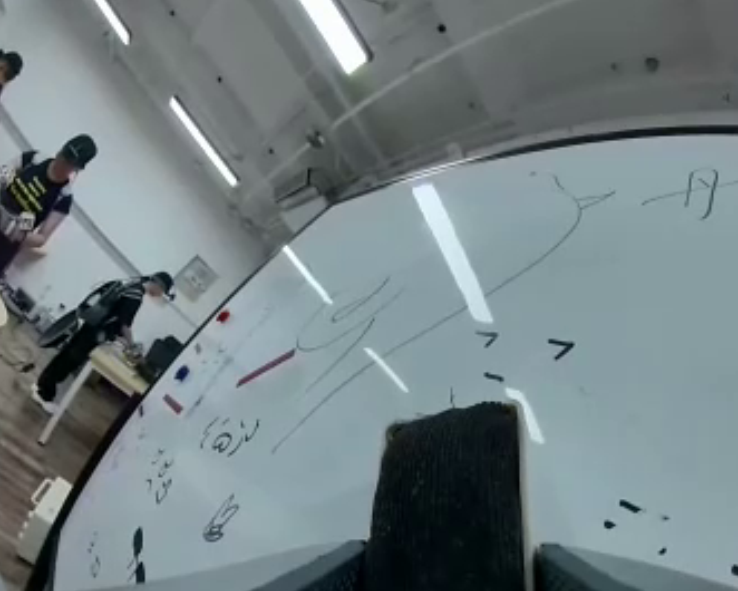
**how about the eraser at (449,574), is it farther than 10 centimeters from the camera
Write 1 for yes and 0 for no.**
0

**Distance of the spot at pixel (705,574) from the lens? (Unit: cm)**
4.3

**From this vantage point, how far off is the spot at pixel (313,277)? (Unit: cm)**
45.3

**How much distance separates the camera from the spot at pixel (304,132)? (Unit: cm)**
345.4

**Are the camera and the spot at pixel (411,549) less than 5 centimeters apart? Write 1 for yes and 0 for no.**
0

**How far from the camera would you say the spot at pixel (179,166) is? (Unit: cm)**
480.2

